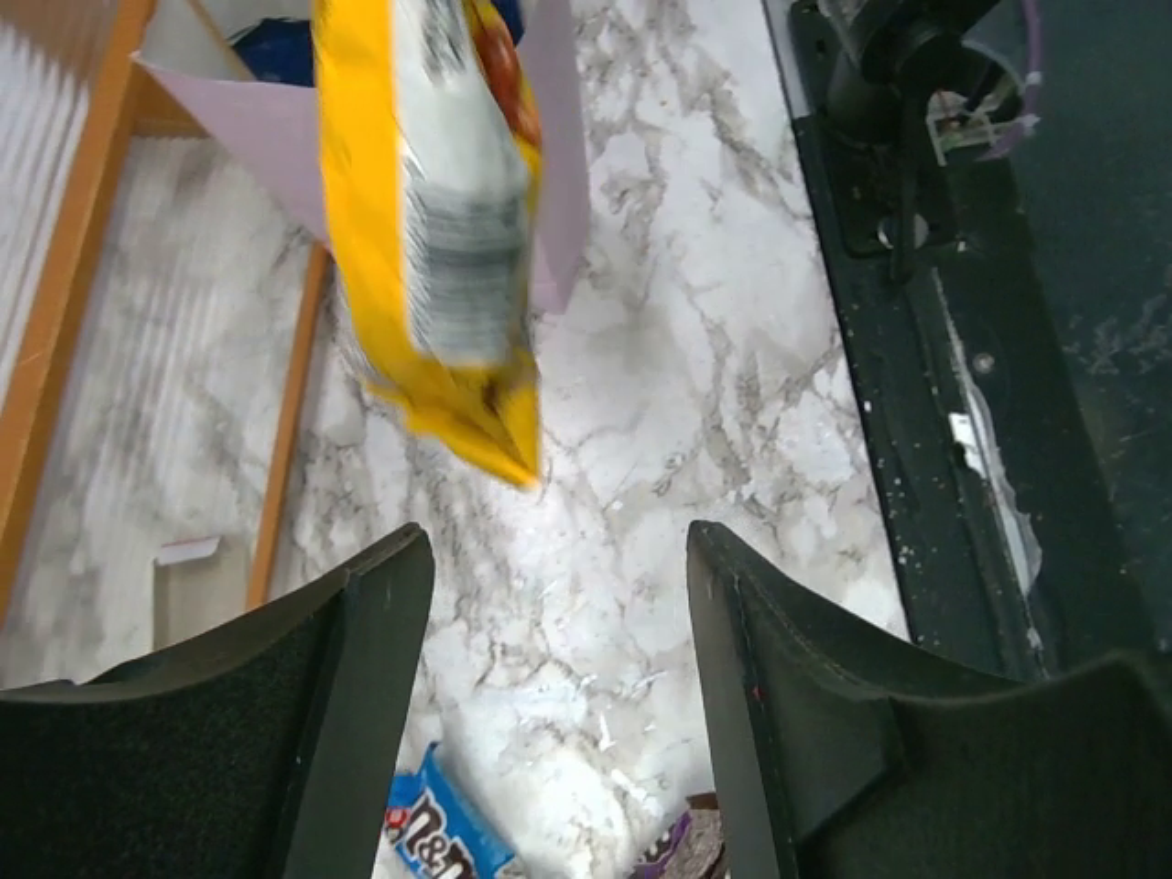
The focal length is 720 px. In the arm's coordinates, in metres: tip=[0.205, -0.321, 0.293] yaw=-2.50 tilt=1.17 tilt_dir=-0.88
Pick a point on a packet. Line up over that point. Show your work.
Packet: pixel (438, 238)
Going straight down, the gripper lands at: (624, 620)
Gap right in the image ≈ -0.011 m
Gap up in the image ≈ 0.037 m
Image right, in the arm's axes = (cos(yaw), sin(yaw)) = (cos(-2.50), sin(-2.50)) = (-0.801, -0.598)
Image up, in the arm's axes = (-sin(yaw), cos(yaw)) = (0.598, -0.801)
Move = gap right * image right + gap up * image up = -0.011 * (-0.801, -0.598) + 0.037 * (0.598, -0.801) = (0.031, -0.023) m
Goal = tip + move = (0.205, -0.321) + (0.031, -0.023) = (0.236, -0.344) m
Length of the move = sqrt(0.031^2 + (-0.023)^2) = 0.039 m
Lined up already (within 0.02 m)? 0.039 >= 0.02, so no
